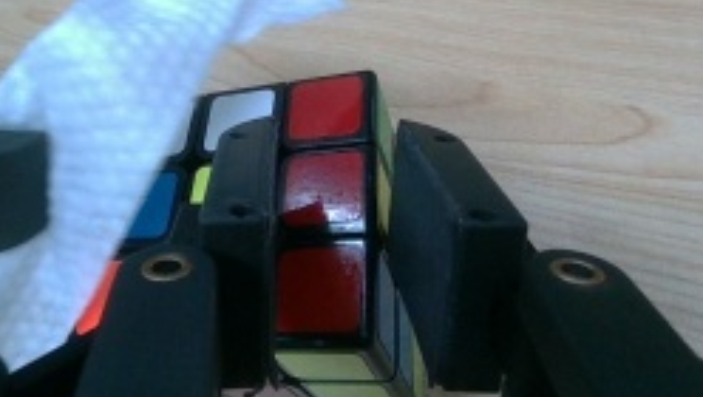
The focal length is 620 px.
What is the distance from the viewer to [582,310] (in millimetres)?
67

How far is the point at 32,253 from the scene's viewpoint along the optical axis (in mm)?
116

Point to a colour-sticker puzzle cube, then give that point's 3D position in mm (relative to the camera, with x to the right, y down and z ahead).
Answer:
[327,109], at (-5, -17, 113)

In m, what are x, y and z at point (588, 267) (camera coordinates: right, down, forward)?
(0.027, 0.008, 0.076)

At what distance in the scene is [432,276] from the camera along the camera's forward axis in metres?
0.083

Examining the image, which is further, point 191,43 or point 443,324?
point 191,43

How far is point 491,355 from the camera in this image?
0.267 feet

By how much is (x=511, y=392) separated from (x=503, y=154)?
4.10 inches

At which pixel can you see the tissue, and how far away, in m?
(100,92), 0.111 m

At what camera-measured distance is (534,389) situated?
0.239 feet

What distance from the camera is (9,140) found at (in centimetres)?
10.2

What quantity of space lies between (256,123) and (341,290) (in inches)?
1.18

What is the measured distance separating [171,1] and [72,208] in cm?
4.6

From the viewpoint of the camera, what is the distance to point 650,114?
169 mm

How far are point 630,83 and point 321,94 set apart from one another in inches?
3.97

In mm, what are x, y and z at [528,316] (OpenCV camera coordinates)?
(19, 13, 72)

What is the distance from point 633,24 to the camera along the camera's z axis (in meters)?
0.185

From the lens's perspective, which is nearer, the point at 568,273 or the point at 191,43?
the point at 568,273

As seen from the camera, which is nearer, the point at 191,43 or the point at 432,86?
the point at 191,43
